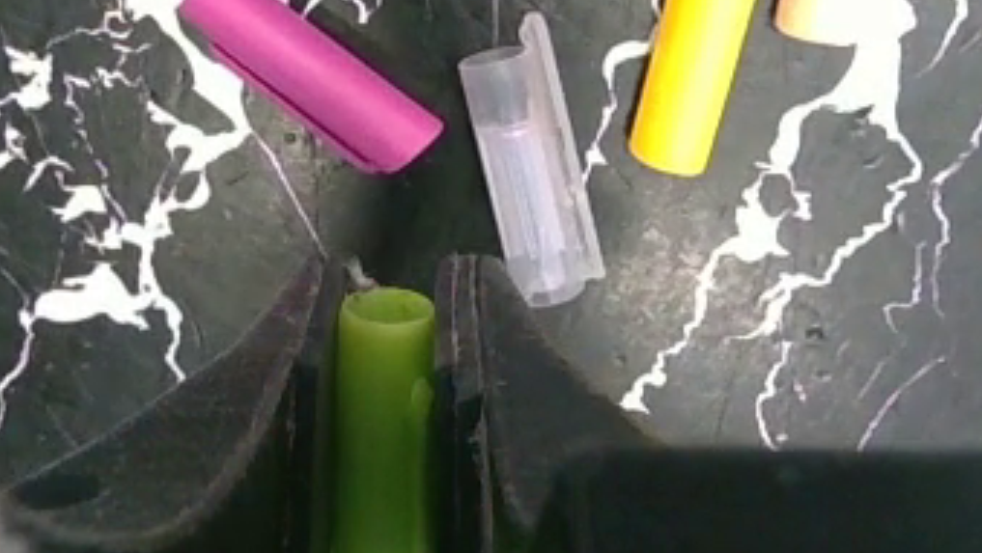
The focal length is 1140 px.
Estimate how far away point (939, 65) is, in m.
0.175
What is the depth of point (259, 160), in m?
0.183
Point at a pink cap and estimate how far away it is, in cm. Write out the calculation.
Location: (357, 111)
Edges: (281, 105), (332, 38)
Size in the image = sqrt((332 - 281)^2 + (105 - 38)^2) = 84 px
Physical size: about 1.3 cm
Depth = focal length * physical size / size in the image = 1140 * 1.3 / 84 = 17.6 cm
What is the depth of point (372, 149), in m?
0.170
